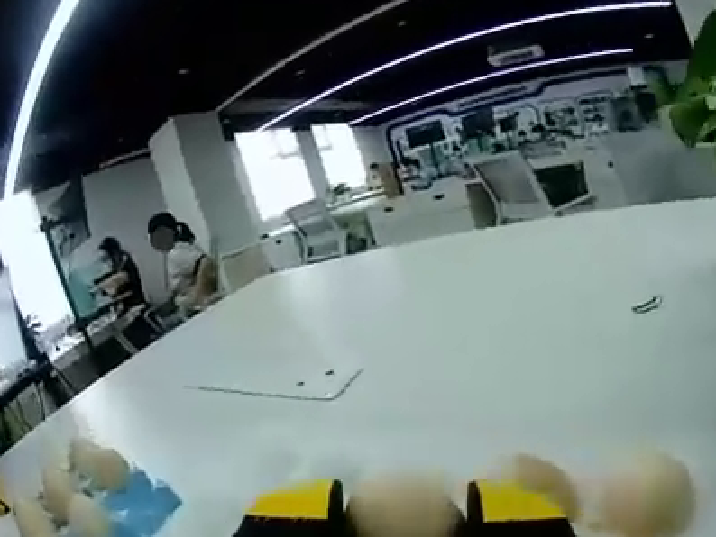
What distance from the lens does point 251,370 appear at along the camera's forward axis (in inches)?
18.71

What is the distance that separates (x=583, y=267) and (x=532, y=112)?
5716 millimetres

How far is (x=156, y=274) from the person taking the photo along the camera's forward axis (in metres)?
4.418

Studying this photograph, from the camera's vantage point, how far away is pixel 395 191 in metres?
2.973

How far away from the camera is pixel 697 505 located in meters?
0.079

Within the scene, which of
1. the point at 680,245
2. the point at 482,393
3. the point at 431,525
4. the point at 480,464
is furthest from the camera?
the point at 680,245

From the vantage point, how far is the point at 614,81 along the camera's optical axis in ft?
13.939

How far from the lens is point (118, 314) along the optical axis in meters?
2.057

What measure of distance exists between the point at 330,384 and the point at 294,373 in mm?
70

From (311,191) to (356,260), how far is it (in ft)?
16.959

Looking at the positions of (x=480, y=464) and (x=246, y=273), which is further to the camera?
(x=246, y=273)

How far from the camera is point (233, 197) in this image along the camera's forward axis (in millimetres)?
4470

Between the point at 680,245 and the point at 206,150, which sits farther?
the point at 206,150

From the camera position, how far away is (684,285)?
0.928 ft

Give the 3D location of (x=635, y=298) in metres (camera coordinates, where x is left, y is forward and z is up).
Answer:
(-0.272, 0.302, -0.023)

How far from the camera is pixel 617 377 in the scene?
0.215m

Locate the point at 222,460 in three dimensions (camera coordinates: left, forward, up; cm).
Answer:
(12.5, 29.2, -16.5)

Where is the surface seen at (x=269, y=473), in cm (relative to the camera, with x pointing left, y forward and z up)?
(6.0, 21.2, -12.7)

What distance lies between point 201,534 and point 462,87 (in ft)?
20.449

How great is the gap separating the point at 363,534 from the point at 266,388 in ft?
1.116

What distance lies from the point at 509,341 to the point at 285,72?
4.799 meters

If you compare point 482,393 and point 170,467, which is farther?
point 170,467

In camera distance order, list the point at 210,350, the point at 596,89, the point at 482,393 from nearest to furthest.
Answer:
the point at 482,393
the point at 210,350
the point at 596,89
